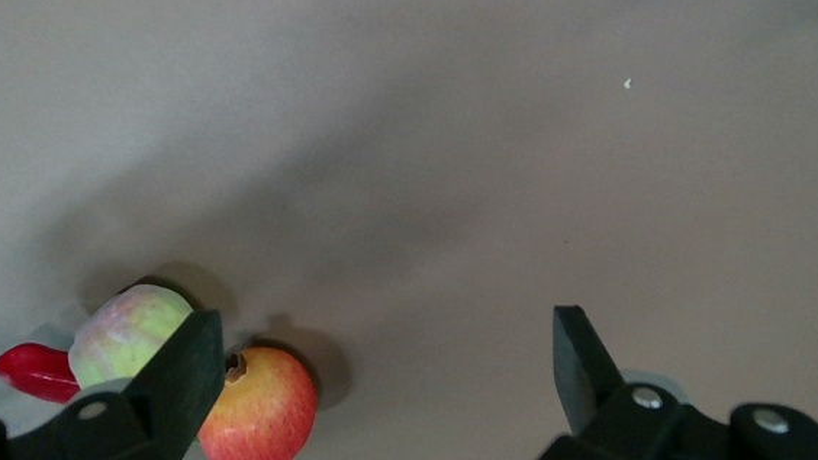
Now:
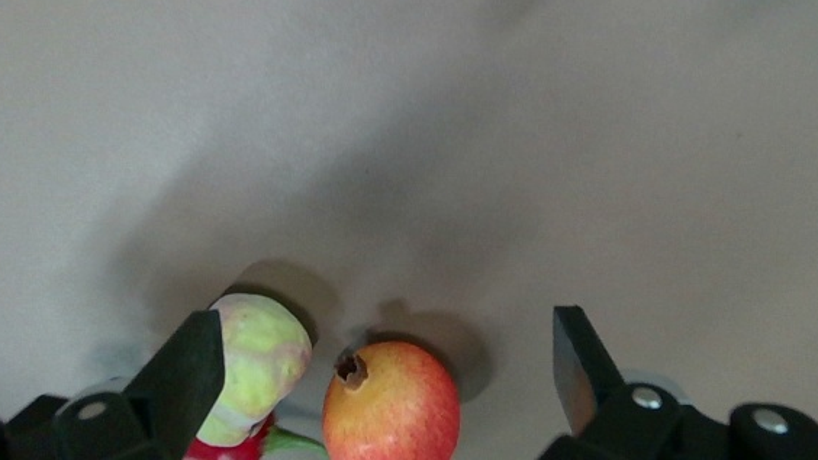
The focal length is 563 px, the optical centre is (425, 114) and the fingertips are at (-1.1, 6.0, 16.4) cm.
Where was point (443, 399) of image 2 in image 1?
[302, 402]
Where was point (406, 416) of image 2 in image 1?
[269, 410]
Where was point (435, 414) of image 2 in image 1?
[293, 413]
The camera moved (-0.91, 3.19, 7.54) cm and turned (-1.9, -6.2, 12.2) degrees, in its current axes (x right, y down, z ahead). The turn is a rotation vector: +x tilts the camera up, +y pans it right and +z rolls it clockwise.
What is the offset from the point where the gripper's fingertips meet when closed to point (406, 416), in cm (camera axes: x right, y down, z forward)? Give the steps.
In image 1: (269, 410)
Lens distortion: small, but the parallax is too slight for a reliable depth
Estimated depth ≈ 28.3 cm
Right of the camera = (x - centre x) · depth / focal length = (406 - 425) · 28.3 / 563 = -1.0 cm
Down from the camera = (y - centre y) · depth / focal length = (416 - 114) · 28.3 / 563 = 15.2 cm
Offset = (right, down, depth) - fingertips = (-1.0, 15.2, 28.3) - (-1.1, 6.0, 16.4) = (0.1, 9.2, 11.9) cm
Between the fingers? no
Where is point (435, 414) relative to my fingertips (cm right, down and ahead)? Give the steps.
In image 1: (293, 413)
Lens distortion: small, but the parallax is too slight for a reliable depth
Estimated depth ≈ 29.1 cm
Right of the camera ≈ 0.5 cm
Down from the camera ≈ 15.7 cm
Offset = (right, down, depth) - fingertips = (0.5, 15.7, 29.1) - (-1.1, 6.0, 16.4) = (1.6, 9.7, 12.7) cm
Between the fingers? no
